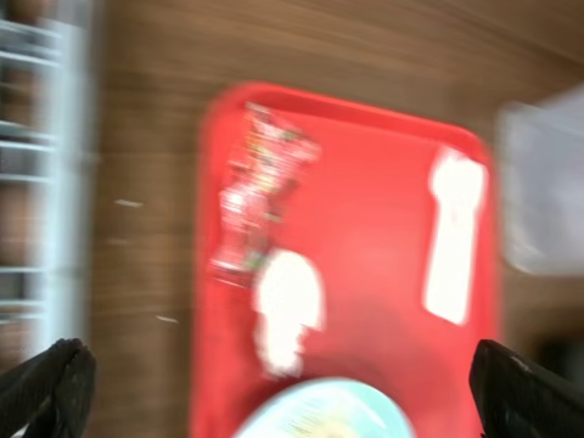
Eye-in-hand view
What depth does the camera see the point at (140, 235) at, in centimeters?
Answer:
26.4cm.
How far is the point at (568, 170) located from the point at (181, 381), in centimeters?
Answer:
40.3cm.
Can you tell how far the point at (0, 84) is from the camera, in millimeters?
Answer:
225mm.
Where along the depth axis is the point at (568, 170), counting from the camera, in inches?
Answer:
15.4in.
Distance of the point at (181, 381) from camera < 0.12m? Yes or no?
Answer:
No.
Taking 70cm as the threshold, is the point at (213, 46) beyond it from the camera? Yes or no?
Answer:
No.
